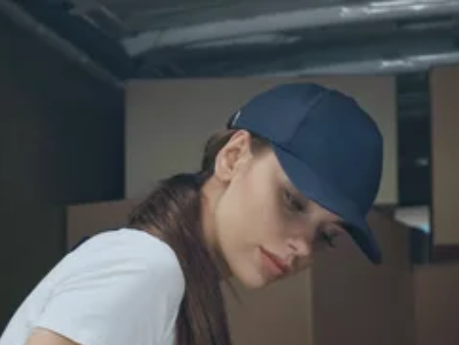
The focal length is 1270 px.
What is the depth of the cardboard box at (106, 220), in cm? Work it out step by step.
Edge pixels: (66, 209), (138, 202)
Real span: about 10.8 cm
Apparent span = sqrt((138 - 66)^2 + (209 - 202)^2) = 72 px
Distance from the camera = focal length * real span / apparent span = 1270 * 10.8 / 72 = 190.5 cm
